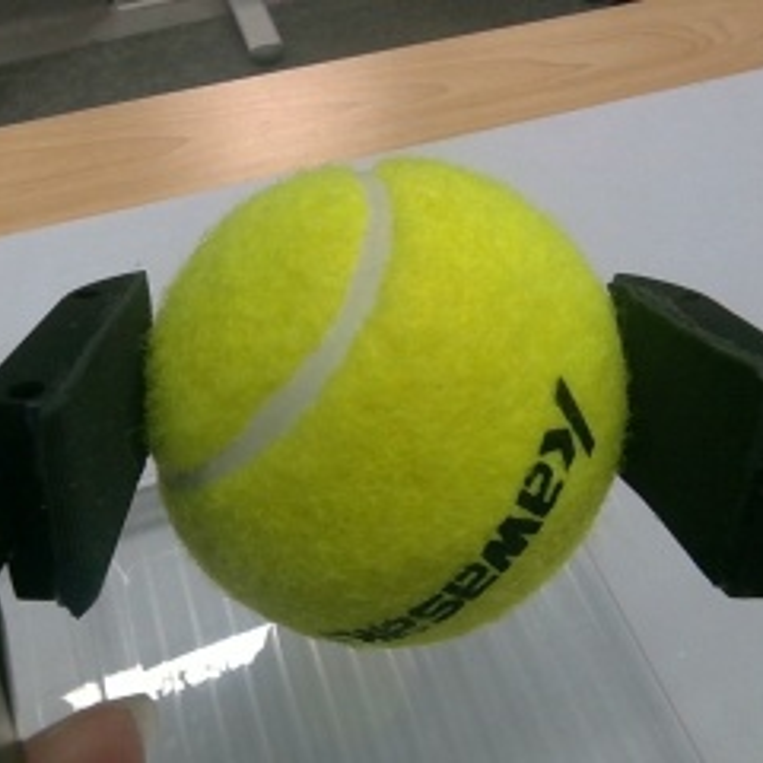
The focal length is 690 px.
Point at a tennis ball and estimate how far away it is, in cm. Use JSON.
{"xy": [386, 357], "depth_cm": 7.8}
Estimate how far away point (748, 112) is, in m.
0.34
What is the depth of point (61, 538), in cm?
7.9
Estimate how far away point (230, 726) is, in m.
0.18
